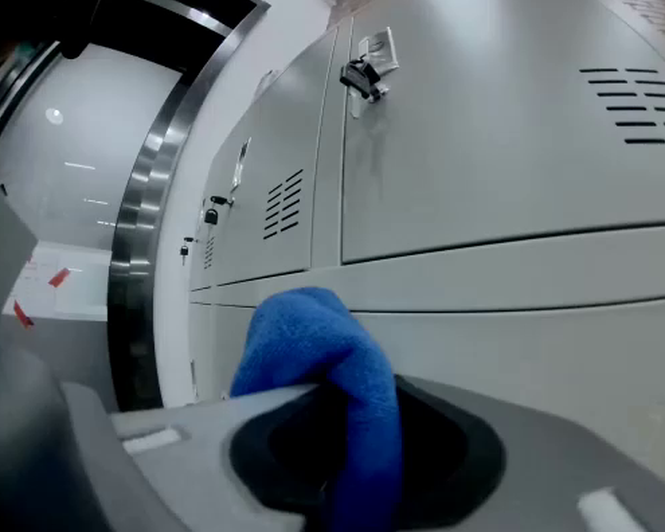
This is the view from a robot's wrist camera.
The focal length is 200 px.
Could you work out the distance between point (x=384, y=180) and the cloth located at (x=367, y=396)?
Approx. 12 centimetres
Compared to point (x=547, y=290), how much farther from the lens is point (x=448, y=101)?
Approx. 4 centimetres
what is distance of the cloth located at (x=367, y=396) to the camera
Approx. 8 centimetres
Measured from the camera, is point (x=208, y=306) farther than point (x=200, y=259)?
No
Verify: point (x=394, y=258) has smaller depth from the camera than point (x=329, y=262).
Yes
